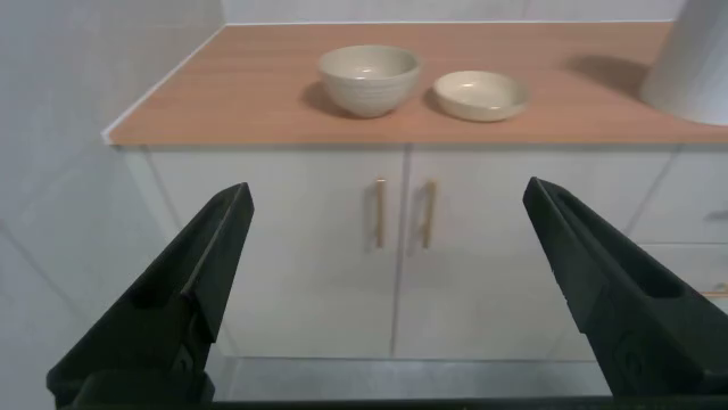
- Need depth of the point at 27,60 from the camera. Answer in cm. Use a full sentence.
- In camera coordinates, the point at 27,60 has a depth of 32.1cm.
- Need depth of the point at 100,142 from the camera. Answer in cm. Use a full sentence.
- In camera coordinates, the point at 100,142 has a depth of 41.4cm.
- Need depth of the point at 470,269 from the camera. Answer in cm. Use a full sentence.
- In camera coordinates, the point at 470,269 has a depth of 64.6cm.
